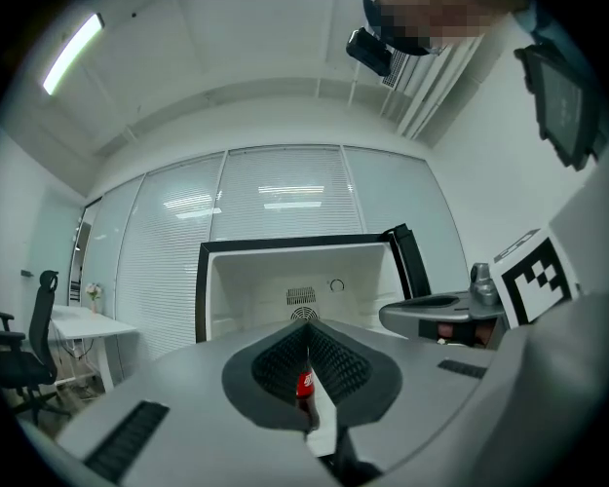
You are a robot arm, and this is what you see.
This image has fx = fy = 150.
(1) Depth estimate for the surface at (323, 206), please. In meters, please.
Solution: The camera is 1.059 m from the surface at (323, 206).
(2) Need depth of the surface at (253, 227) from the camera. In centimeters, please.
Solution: Depth: 98.6 cm.
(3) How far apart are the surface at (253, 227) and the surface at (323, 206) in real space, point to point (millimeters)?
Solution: It's about 523 mm.
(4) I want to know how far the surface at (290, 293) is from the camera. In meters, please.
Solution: Depth: 0.442 m.
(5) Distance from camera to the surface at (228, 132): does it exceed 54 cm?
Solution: Yep
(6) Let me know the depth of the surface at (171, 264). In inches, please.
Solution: The surface at (171, 264) sits about 34.1 in away.
